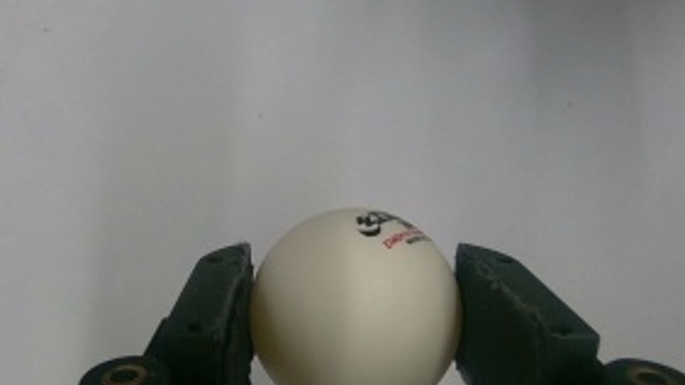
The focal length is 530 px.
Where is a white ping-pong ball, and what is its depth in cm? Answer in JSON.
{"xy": [354, 308], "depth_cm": 7.5}
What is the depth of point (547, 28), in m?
0.236
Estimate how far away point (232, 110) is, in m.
0.250
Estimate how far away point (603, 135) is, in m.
0.222
